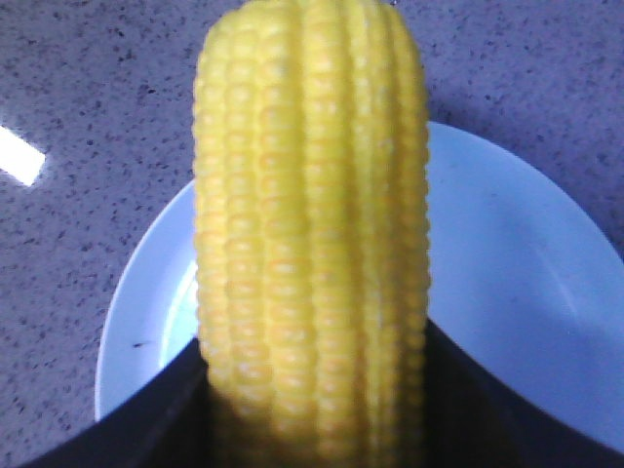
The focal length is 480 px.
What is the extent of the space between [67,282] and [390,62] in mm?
174

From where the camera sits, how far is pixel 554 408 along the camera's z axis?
16.4cm

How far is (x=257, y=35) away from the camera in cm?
9.3

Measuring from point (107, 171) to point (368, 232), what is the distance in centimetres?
15.9

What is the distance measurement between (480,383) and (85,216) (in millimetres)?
184

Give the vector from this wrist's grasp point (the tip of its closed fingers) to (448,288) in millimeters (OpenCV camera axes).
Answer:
(48, -8, 60)

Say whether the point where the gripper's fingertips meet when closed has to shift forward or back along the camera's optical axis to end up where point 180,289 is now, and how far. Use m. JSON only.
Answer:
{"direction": "forward", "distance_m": 0.074}

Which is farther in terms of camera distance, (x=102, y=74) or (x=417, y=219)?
(x=102, y=74)

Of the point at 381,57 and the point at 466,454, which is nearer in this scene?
the point at 466,454

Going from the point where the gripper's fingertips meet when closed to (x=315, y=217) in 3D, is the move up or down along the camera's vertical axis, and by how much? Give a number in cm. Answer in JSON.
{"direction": "up", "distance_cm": 3.3}

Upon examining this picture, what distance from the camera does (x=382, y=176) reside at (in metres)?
0.092

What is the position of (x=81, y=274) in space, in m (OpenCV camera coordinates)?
(-0.097, 0.022, 0.207)

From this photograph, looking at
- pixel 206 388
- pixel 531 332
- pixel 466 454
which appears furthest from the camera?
pixel 531 332

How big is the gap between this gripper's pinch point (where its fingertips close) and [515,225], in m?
0.092

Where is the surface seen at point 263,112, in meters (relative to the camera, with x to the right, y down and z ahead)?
(-0.008, -0.021, 0.089)

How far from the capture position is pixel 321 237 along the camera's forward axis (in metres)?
0.088

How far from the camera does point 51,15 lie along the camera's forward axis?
0.230 meters

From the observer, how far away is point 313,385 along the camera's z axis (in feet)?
0.288

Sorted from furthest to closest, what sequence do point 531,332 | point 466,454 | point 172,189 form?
point 172,189
point 531,332
point 466,454

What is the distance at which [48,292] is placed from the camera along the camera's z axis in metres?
0.209

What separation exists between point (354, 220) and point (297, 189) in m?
0.012

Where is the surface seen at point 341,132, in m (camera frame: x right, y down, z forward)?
(0.006, -0.017, 0.089)

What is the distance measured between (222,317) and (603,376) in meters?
0.139

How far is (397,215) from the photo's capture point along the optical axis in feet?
0.308

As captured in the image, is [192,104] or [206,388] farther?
[192,104]

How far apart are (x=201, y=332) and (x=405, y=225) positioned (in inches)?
1.82

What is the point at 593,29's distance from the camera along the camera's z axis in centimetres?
18.3
